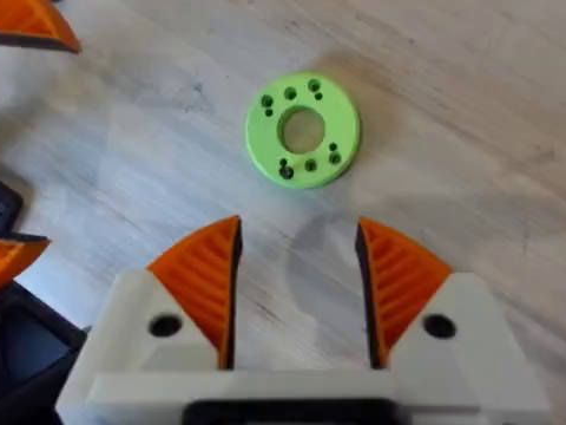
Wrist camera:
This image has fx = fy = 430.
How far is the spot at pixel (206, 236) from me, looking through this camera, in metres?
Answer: Roughly 0.178 metres.
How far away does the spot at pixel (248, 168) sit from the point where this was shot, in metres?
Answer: 0.365 metres or so.
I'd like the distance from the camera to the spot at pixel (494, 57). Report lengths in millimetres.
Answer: Around 323 millimetres.
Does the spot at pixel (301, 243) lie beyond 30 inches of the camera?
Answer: no
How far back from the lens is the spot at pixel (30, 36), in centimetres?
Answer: Close to 21.2 centimetres.
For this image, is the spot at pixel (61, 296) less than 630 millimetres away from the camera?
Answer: yes
